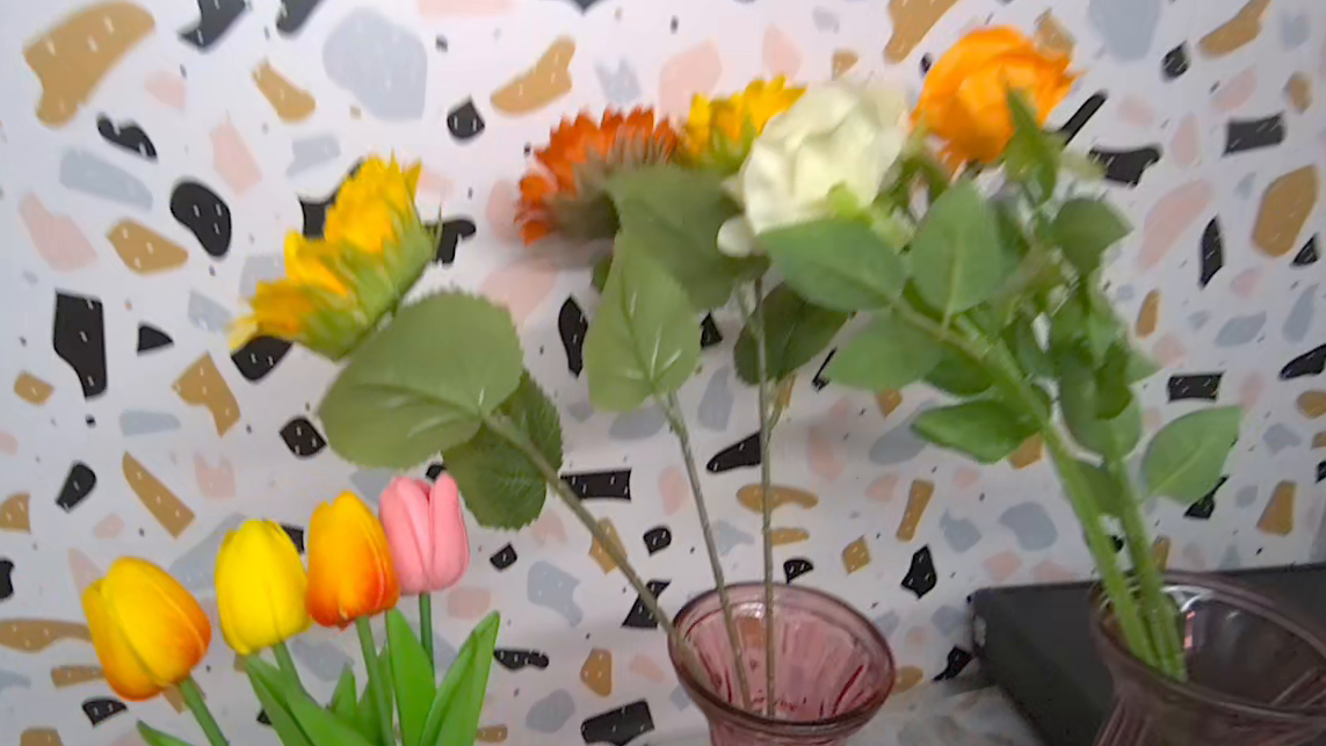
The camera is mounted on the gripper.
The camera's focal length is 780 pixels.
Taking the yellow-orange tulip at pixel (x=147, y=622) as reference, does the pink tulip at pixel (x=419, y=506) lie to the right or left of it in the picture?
right
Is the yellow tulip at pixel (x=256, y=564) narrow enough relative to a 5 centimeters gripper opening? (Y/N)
Y
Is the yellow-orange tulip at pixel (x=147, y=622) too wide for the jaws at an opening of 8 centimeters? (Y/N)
N
